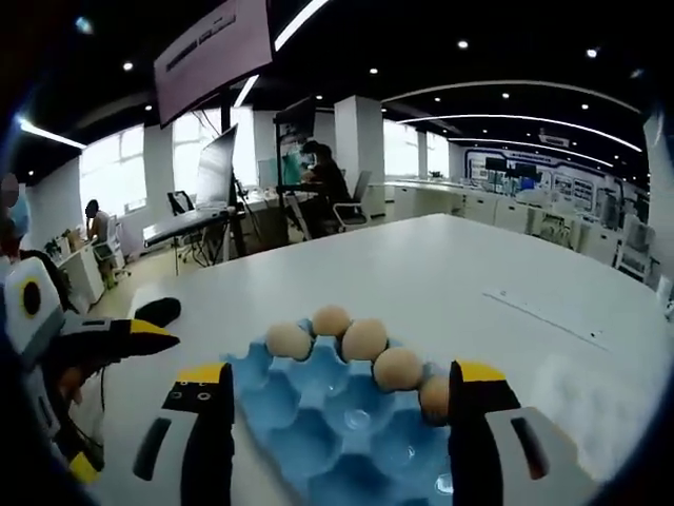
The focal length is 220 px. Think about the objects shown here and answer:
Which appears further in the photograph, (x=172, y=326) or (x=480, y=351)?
(x=172, y=326)

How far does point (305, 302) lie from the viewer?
0.34 metres

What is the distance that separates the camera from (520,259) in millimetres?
448

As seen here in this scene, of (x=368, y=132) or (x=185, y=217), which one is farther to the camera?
(x=368, y=132)

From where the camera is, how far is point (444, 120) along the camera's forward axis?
16.255 ft

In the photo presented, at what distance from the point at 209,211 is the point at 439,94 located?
4980 millimetres

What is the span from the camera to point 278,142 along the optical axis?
1569mm

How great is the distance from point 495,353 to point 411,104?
5.73 m

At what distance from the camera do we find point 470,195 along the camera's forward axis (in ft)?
7.52

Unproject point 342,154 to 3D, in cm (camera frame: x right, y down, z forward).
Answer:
(4.7, -223.9, 426.6)

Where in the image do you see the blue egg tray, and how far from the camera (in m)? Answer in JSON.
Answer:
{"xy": [339, 426], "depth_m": 0.124}

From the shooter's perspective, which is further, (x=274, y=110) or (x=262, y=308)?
(x=274, y=110)

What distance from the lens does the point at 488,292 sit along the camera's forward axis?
12.94 inches

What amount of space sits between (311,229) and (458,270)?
6.461 feet

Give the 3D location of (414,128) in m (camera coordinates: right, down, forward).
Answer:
(2.217, -4.012, 5.545)

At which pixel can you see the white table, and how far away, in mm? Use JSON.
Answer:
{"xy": [463, 274], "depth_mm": 397}

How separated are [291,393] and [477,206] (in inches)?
109.49

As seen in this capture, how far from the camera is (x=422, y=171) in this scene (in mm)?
5966

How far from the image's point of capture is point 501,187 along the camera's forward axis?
169.07 inches
